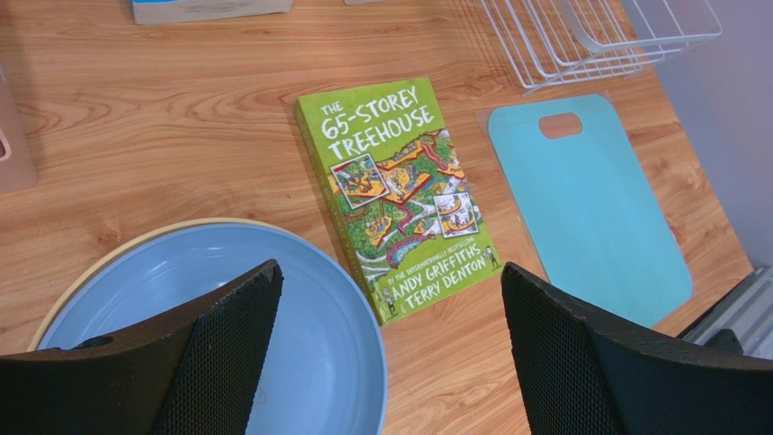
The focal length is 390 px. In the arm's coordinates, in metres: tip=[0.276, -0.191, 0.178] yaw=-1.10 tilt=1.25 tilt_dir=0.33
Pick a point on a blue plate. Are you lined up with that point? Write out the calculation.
Blue plate: pixel (315, 338)
Where the gripper would land if lowered vertically: (302, 313)
Offset right in the image ≈ 0.011 m
Offset up in the image ≈ -0.017 m
Image right, in the arm's axes = (cos(yaw), sin(yaw)) = (cos(-1.10), sin(-1.10)) = (0.454, -0.891)
Image up, in the arm's axes = (-sin(yaw), cos(yaw)) = (0.891, 0.454)
Move = offset right × image right + offset up × image up = 0.011 × (0.454, -0.891) + (-0.017) × (0.891, 0.454) = (-0.010, -0.018) m
New position = tip + move = (0.276, -0.191) + (-0.010, -0.018) = (0.266, -0.209) m
Length of the move = √((-0.010)² + (-0.018)²) = 0.021 m
Lined up (within 0.02 m)? 0.021 ≥ 0.02, so no
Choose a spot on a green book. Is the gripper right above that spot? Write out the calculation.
Green book: pixel (400, 190)
Where the gripper would land if lowered vertically: (302, 313)
Offset right in the image ≈ 0.071 m
Offset up in the image ≈ 0.106 m
Image right, in the arm's axes = (cos(yaw), sin(yaw)) = (cos(-1.10), sin(-1.10)) = (0.454, -0.891)
Image up, in the arm's axes = (-sin(yaw), cos(yaw)) = (0.891, 0.454)
Move = offset right × image right + offset up × image up = 0.071 × (0.454, -0.891) + 0.106 × (0.891, 0.454) = (0.127, -0.015) m
New position = tip + move = (0.276, -0.191) + (0.127, -0.015) = (0.403, -0.206) m
Length of the move = √(0.127² + (-0.015)²) = 0.128 m
Lined up (within 0.02 m)? 0.128 ≥ 0.02, so no
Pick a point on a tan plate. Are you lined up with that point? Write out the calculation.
Tan plate: pixel (119, 249)
Where the gripper would land if lowered vertically: (302, 313)
Offset right in the image ≈ -0.117 m
Offset up in the image ≈ 0.028 m
Image right, in the arm's axes = (cos(yaw), sin(yaw)) = (cos(-1.10), sin(-1.10)) = (0.454, -0.891)
Image up, in the arm's axes = (-sin(yaw), cos(yaw)) = (0.891, 0.454)
Move = offset right × image right + offset up × image up = -0.117 × (0.454, -0.891) + 0.028 × (0.891, 0.454) = (-0.028, 0.117) m
New position = tip + move = (0.276, -0.191) + (-0.028, 0.117) = (0.248, -0.074) m
Length of the move = √((-0.028)² + 0.117²) = 0.120 m
Lined up (within 0.02 m)? 0.120 ≥ 0.02, so no
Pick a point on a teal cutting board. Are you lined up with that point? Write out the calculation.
Teal cutting board: pixel (589, 199)
Where the gripper would land if lowered vertically: (302, 313)
Offset right in the image ≈ 0.340 m
Offset up in the image ≈ 0.159 m
Image right, in the arm's axes = (cos(yaw), sin(yaw)) = (cos(-1.10), sin(-1.10)) = (0.454, -0.891)
Image up, in the arm's axes = (-sin(yaw), cos(yaw)) = (0.891, 0.454)
Move = offset right × image right + offset up × image up = 0.340 × (0.454, -0.891) + 0.159 × (0.891, 0.454) = (0.296, -0.231) m
New position = tip + move = (0.276, -0.191) + (0.296, -0.231) = (0.572, -0.422) m
Length of the move = √(0.296² + (-0.231)²) = 0.375 m
Lined up (within 0.02 m)? 0.375 ≥ 0.02, so no
